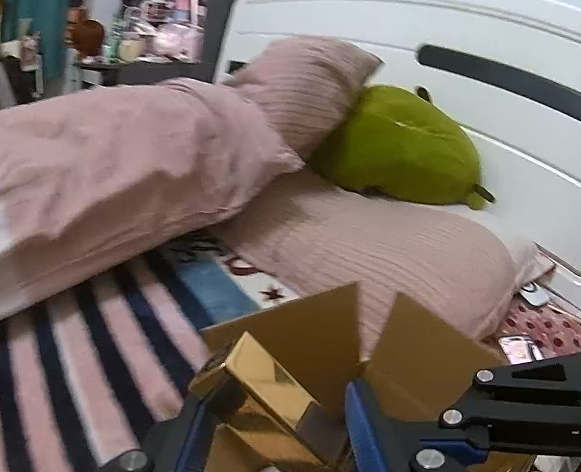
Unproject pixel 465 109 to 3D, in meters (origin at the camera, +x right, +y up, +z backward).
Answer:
(0.367, 0.279, -0.709)

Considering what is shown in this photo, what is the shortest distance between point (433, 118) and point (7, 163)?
27.96 inches

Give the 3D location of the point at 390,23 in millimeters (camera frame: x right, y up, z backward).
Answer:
(249, 542, -815)

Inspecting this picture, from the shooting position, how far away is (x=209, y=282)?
546 millimetres

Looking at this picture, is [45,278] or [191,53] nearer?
[45,278]

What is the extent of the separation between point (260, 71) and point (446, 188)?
1.255 feet

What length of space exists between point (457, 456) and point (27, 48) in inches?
108.25

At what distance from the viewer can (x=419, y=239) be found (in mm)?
531

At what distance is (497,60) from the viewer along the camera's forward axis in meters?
0.634

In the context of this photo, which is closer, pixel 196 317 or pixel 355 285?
pixel 355 285

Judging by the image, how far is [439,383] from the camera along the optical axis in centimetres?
24.2

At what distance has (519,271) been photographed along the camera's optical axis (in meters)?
0.546

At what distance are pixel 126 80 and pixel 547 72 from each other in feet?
4.214

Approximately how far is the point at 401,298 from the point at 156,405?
261 mm

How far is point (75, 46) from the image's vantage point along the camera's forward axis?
1.799m

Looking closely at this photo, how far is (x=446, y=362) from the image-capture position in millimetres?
238

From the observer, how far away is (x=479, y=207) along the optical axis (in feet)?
2.097

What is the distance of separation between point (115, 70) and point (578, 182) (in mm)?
1456

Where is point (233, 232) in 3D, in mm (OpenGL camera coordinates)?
(-94, 7, -623)

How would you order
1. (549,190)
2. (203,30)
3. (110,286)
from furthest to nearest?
1. (203,30)
2. (549,190)
3. (110,286)

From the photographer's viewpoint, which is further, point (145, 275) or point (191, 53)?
point (191, 53)

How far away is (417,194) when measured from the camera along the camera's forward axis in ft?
2.167

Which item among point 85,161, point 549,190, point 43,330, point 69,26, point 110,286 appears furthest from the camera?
point 69,26
